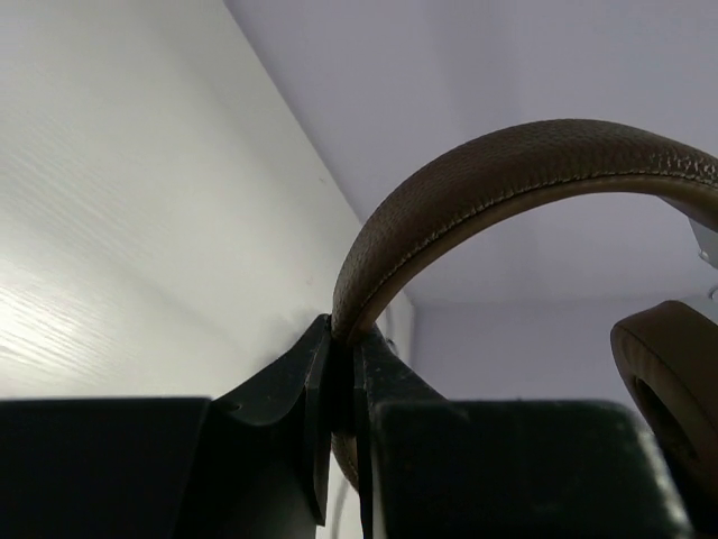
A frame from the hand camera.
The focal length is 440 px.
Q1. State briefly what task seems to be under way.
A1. The gripper seems to be holding or picking up what looks like a pair of brown headphones by the headband.

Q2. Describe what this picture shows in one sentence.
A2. A dark gripper at the bottom of the view meets a curved, stitched brown band that looks like part of a pair of headphones, with a pale wooden-looking surface and plain light grey walls behind it.

Q3. Depth reading at the surface at [276, 352]? (in centimetres)
A3. Looks like 52.0 centimetres.

Q4. Work out how far the surface at [242, 76] is from the brown headband at [504, 180]. (in centimetres)
A4. approx 47.8 centimetres

Q5. Does the brown headband at [504, 180] lie beyond 20 centimetres of the camera? True or false?
A5. false

